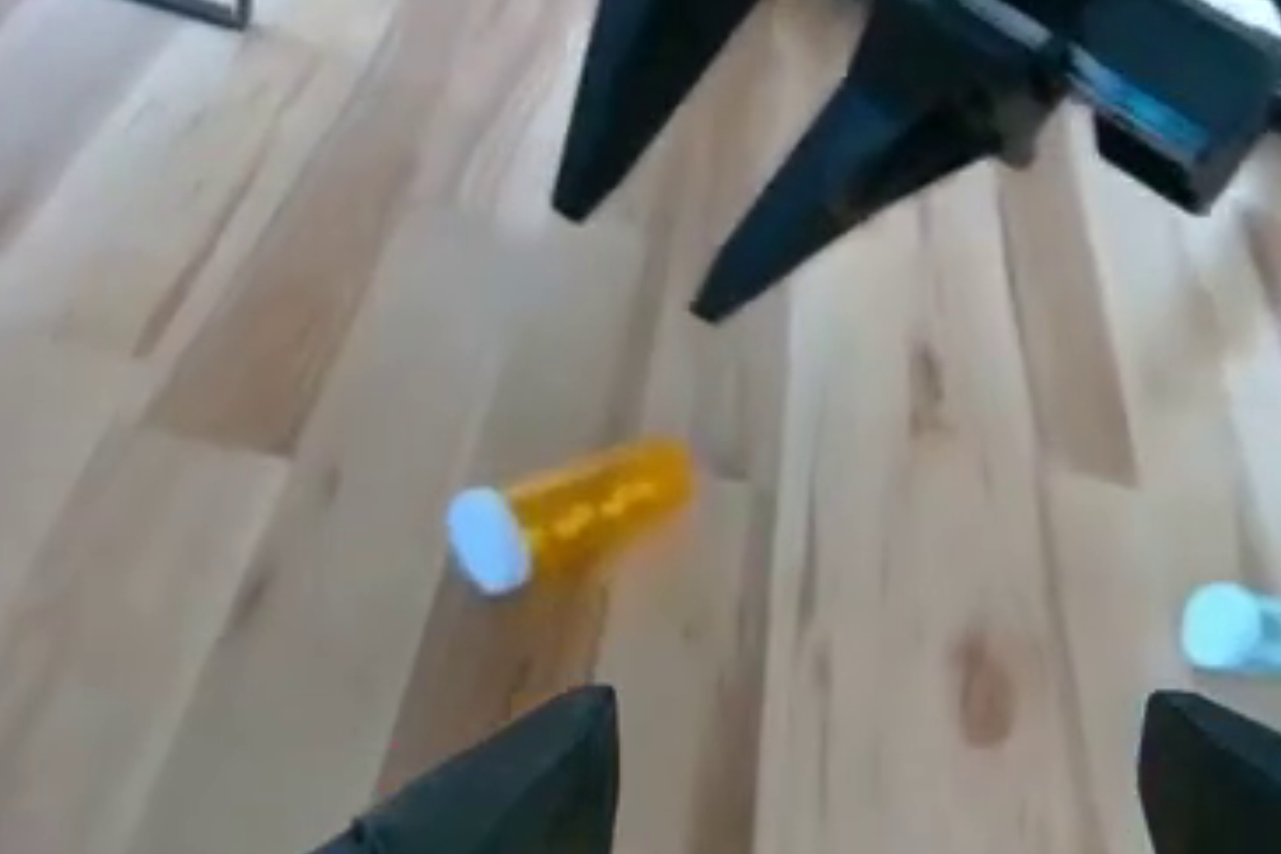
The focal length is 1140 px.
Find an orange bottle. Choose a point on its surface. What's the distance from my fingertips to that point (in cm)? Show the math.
Where the fingertips would meet: pixel (903, 746), depth ≈ 11.0 cm
Orange bottle: pixel (537, 526), depth ≈ 28.9 cm
Forward = object depth - fingertip depth = 28.9 - 11.0 = 17.9 cm
Right of the fingertips ≈ -7.7 cm
Down from the fingertips ≈ -2.5 cm
Distance = sqrt(forward^2 + right^2 + down^2) = sqrt(17.9^2 + (-7.7)^2 + (-2.5)^2) = 19.6 cm
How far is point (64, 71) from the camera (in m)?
0.358
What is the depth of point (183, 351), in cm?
30.9
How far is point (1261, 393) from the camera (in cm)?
46.9
